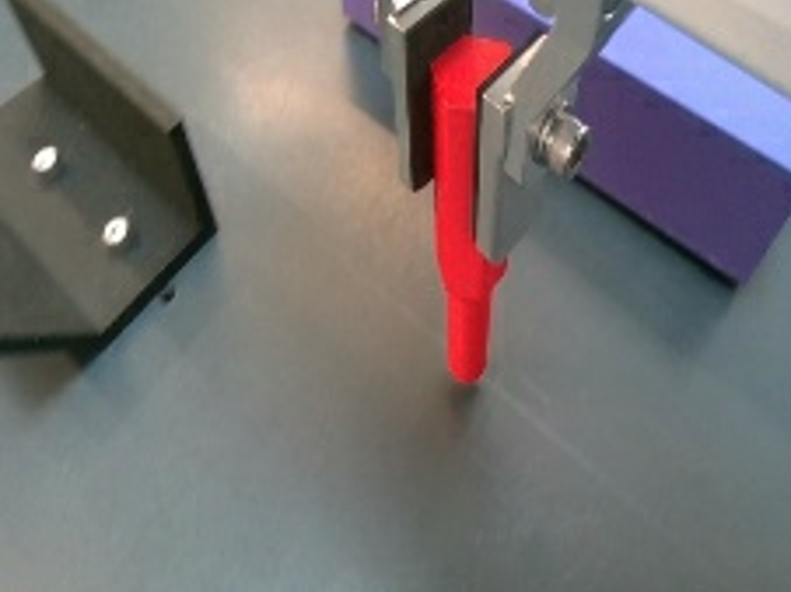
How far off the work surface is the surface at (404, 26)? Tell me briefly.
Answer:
It's 11.2 cm up.
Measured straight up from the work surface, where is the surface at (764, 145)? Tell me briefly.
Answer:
Its height is 5.4 cm.
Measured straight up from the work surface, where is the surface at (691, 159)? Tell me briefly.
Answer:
Its height is 3.8 cm.
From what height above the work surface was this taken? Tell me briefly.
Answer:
The camera is at 19.2 cm.
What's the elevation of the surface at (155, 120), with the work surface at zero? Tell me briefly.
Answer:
Its height is 4.8 cm.
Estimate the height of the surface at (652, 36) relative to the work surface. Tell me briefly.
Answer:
It's 5.4 cm up.
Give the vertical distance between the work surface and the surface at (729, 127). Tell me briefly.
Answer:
It's 5.4 cm up.
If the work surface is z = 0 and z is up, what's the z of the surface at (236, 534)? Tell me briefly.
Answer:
Its height is 0.0 cm.
